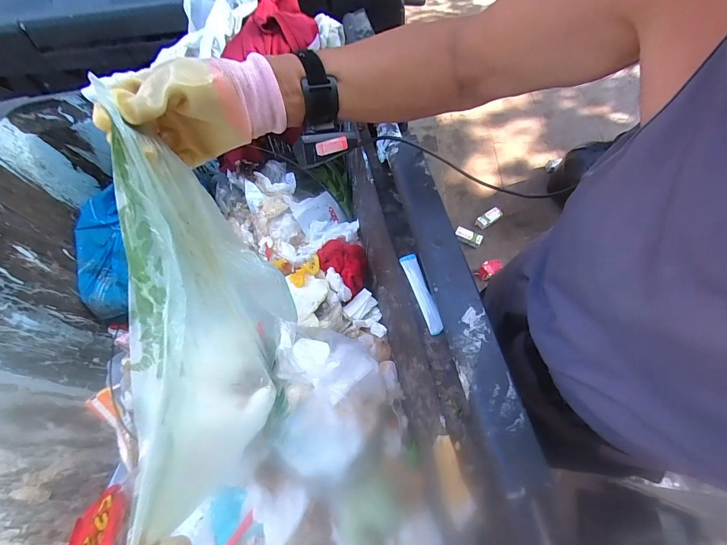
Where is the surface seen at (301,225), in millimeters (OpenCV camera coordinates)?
(-146, -111, 804)

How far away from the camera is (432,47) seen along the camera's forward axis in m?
0.36

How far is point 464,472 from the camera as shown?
0.37 meters

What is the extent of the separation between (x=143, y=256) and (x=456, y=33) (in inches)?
14.86

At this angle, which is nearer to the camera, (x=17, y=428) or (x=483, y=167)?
(x=17, y=428)

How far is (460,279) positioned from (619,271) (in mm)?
172

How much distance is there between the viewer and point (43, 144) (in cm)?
70.8

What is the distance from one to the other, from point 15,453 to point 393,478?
0.59 m

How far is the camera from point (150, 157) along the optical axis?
30.7cm

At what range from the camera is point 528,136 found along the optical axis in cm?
173.3

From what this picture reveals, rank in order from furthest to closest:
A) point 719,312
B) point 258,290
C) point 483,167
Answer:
1. point 483,167
2. point 258,290
3. point 719,312

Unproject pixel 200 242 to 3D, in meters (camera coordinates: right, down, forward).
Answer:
(-0.178, -0.033, 0.371)

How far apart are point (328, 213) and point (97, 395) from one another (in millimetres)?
603

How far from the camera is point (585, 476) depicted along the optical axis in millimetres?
632

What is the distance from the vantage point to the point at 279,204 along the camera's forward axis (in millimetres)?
809

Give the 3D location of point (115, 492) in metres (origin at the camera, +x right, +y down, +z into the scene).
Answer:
(-0.447, 0.397, 0.612)

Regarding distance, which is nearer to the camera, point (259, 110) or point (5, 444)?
point (259, 110)

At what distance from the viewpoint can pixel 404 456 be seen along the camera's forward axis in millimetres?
527

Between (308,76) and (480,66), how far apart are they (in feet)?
0.58

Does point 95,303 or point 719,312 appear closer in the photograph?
point 719,312

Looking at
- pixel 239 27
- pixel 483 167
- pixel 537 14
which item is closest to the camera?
pixel 537 14

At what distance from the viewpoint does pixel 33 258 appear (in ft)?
2.08

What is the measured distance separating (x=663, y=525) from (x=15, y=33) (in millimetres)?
1573
